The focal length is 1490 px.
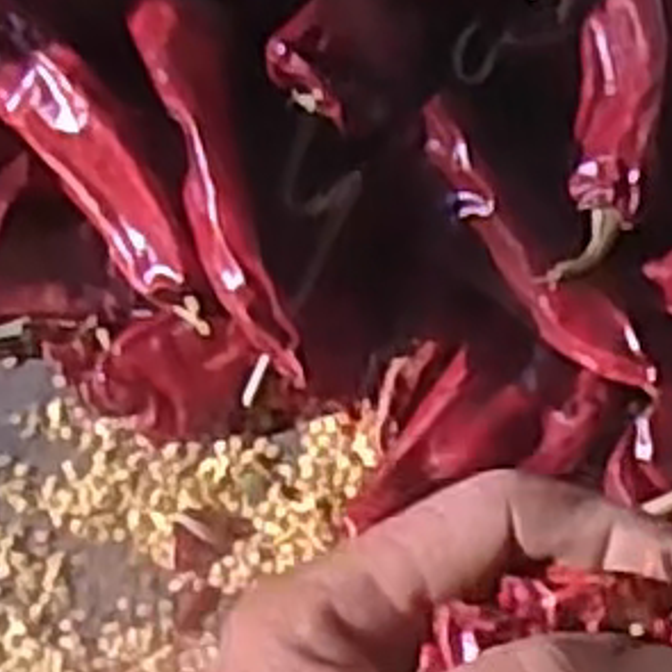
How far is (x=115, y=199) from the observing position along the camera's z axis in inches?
14.78

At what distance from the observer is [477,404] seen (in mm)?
378

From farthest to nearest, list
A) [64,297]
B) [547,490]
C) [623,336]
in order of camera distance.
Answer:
[64,297], [623,336], [547,490]

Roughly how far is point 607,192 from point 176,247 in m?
0.11

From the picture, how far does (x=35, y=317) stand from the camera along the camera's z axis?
1.361 ft

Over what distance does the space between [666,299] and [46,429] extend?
16.8cm

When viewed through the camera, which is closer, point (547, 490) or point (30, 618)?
point (547, 490)

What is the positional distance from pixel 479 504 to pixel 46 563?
16.7 cm

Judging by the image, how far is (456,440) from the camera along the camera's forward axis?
1.232ft

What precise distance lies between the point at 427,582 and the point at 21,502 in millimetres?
175

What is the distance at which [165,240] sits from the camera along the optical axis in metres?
0.37

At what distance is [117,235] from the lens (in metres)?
0.38

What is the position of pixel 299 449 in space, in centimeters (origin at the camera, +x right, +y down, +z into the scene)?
(-1.0, 3.1, 40.0)

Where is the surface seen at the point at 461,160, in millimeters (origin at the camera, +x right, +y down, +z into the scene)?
(31, -43, 370)

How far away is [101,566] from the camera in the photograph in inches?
15.06

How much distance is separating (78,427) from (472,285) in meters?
0.11

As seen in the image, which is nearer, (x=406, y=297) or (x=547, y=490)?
(x=547, y=490)

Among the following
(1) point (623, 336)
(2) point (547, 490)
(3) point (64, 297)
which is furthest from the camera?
(3) point (64, 297)

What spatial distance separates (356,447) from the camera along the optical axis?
0.40m

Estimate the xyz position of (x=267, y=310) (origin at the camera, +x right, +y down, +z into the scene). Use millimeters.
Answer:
(-16, -6, 349)

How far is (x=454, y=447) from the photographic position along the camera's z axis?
37.5 cm

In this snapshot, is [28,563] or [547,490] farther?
[28,563]

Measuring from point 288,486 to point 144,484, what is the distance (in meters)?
0.04
